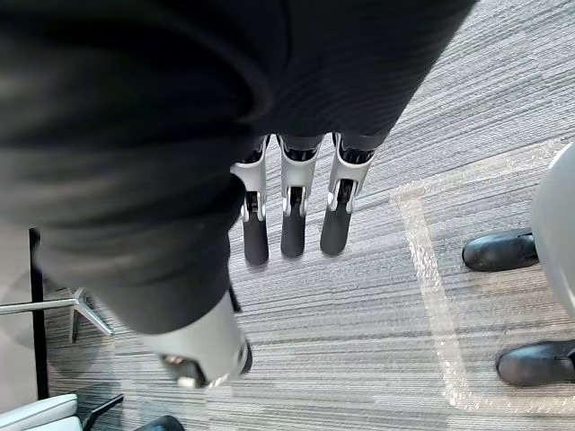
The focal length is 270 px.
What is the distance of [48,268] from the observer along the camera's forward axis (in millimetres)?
61

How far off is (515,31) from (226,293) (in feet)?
2.298

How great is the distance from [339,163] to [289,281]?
59.5cm

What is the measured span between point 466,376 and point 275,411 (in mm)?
458

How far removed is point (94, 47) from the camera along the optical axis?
0.032 meters

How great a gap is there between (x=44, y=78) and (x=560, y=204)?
319 mm

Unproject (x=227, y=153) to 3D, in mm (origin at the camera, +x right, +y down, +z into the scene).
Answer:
(-11, -15, 58)

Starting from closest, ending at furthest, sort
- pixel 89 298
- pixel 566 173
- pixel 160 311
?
pixel 160 311
pixel 566 173
pixel 89 298

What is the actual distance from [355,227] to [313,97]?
1.884 feet

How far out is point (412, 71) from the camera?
0.062m

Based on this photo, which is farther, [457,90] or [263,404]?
[263,404]

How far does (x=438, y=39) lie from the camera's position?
0.182 feet

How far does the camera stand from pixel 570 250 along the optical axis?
0.718ft

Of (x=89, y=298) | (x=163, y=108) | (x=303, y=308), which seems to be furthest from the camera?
(x=89, y=298)

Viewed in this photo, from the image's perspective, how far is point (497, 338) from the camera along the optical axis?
1.563ft

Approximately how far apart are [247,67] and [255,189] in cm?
7.9

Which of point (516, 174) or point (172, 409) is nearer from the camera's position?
point (516, 174)

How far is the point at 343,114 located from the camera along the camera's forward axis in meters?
0.073

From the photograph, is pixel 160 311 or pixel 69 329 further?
pixel 69 329

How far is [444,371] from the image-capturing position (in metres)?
0.515

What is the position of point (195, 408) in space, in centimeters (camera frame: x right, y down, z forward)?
(-25.9, 56.7, 84.7)

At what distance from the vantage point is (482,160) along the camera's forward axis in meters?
0.498

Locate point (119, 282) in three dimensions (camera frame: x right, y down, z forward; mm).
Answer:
(-36, 13, 63)
